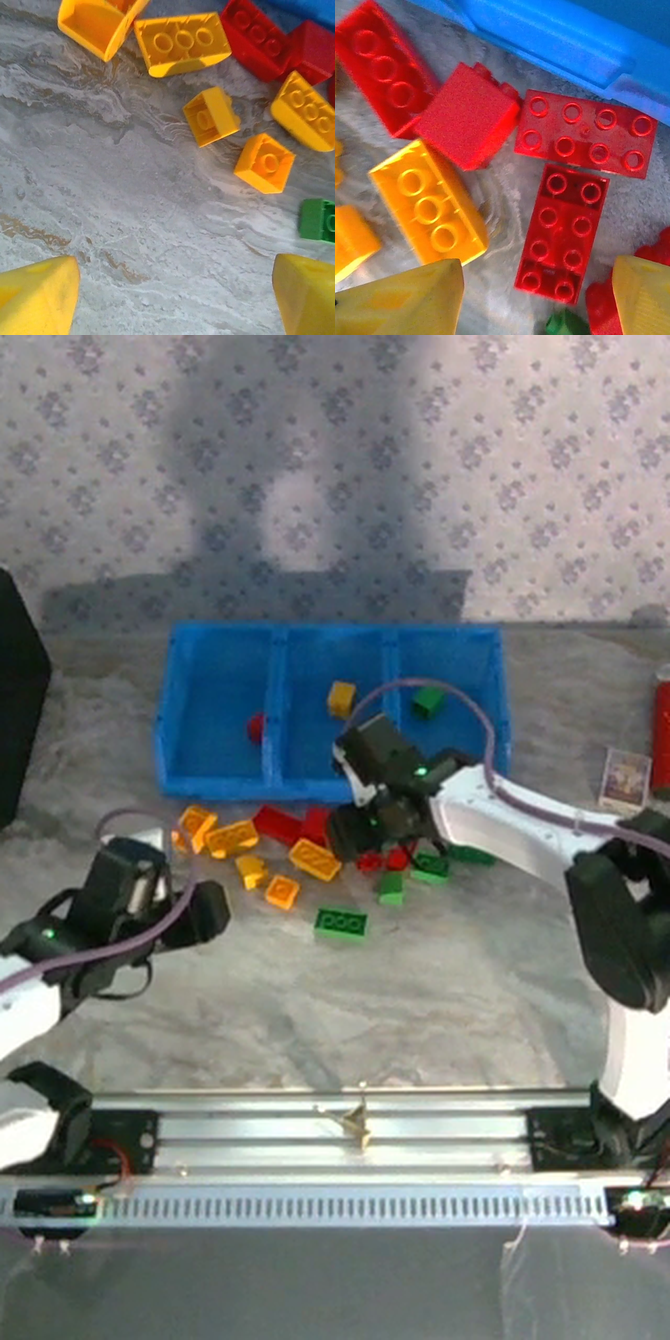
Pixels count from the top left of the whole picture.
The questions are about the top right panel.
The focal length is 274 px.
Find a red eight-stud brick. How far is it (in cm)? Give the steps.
Position in the image: (563, 230)
Edges: (544, 296), (577, 171)
Size in the image = sqrt((577 - 544)**2 + (296 - 171)**2) = 129 px
True size ~ 6.2 cm
Depth = focal length * true size / size in the image = 274 * 6.2 / 129 = 13.2 cm
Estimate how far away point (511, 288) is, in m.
0.153
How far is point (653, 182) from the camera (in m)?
0.144
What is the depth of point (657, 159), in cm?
14.4
